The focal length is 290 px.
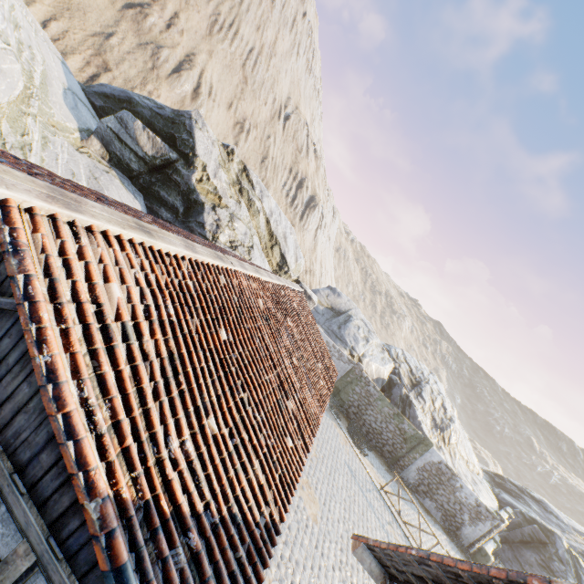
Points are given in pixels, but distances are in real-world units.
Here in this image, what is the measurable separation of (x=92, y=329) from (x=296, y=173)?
48891mm

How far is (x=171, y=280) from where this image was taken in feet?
13.4

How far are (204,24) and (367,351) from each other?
4256 cm

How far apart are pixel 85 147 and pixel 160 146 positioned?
3.19 metres

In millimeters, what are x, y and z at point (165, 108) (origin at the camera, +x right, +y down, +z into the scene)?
(-7141, -10390, 16500)

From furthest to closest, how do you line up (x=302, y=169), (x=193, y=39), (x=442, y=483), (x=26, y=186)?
(x=302, y=169), (x=193, y=39), (x=442, y=483), (x=26, y=186)

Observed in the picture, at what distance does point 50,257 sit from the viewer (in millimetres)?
2457

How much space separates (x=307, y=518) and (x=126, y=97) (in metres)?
21.9

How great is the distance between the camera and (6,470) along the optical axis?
7.27 feet

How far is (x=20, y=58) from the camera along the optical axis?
9906 mm

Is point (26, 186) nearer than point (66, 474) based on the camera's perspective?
No

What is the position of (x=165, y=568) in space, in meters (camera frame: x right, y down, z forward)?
(-0.98, 2.14, 2.25)

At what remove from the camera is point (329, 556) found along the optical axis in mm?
8930

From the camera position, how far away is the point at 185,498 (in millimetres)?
2736

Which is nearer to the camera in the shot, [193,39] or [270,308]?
[270,308]

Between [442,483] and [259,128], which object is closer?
[442,483]

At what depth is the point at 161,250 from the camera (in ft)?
13.6

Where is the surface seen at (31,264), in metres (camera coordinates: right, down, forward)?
(-2.03, -0.22, 2.28)

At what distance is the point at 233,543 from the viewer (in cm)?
302

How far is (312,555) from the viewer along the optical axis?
27.6 feet

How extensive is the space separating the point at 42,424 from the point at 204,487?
1576 millimetres

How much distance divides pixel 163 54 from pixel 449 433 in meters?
45.1

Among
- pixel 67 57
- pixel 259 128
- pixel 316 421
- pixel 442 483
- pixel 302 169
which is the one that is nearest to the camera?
pixel 316 421
